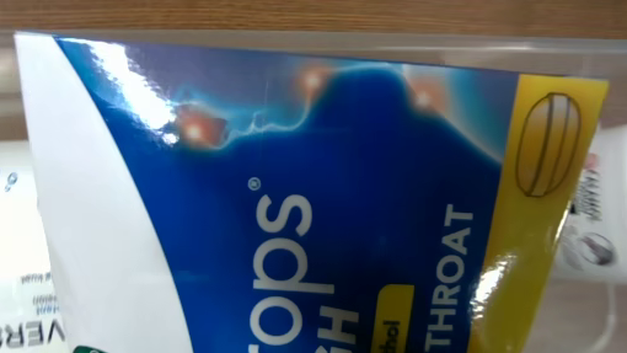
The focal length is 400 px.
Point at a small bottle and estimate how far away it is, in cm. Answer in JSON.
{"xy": [620, 241], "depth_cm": 15.1}
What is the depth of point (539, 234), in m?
0.059
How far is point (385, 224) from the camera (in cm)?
5.7
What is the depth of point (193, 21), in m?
0.199
